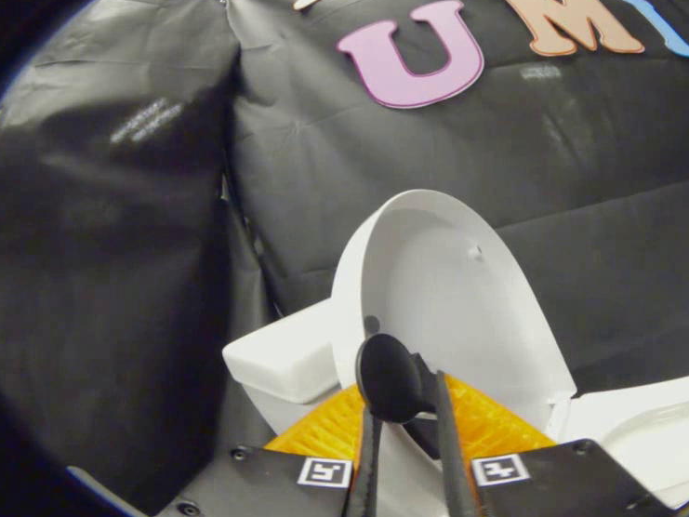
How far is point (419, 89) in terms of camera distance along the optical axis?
0.527 metres

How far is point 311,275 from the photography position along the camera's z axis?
684 mm

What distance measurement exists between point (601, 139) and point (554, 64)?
0.213m

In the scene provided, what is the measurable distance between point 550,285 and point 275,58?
927 mm

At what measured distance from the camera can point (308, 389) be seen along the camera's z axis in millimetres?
175

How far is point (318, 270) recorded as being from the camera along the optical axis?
67.7 centimetres

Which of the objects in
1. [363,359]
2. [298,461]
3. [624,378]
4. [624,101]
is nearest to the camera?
[298,461]

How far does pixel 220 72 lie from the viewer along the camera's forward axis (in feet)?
1.972

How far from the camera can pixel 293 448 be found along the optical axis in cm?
8.0

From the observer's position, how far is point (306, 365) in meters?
0.179

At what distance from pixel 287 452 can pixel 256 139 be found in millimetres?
743

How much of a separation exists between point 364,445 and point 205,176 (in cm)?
64.5

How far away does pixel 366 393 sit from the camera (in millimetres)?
108

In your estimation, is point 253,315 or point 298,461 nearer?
point 298,461

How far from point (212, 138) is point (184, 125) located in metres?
0.095

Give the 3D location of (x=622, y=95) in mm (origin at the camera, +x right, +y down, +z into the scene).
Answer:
(551, -414, 341)

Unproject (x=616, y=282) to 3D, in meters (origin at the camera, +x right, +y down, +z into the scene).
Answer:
(0.550, 0.058, 0.438)

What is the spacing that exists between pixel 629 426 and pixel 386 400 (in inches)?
14.76

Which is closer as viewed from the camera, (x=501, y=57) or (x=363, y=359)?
(x=363, y=359)

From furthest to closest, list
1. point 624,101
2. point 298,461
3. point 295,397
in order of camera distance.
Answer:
point 624,101 → point 295,397 → point 298,461

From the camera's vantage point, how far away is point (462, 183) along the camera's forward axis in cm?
54.3

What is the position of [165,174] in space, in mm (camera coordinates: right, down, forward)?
(-345, -173, 479)

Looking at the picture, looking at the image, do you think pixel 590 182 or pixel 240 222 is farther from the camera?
pixel 240 222
